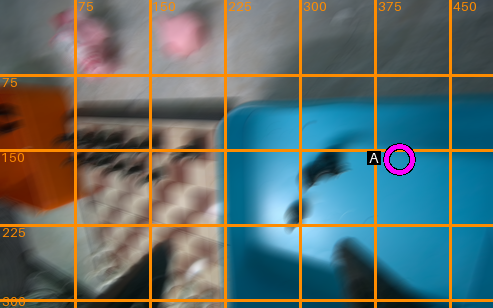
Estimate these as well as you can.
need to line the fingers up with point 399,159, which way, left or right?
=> Right
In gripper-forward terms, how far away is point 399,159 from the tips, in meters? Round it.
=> Around 0.05 m
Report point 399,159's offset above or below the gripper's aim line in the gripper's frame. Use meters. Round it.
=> Up 0.02 m
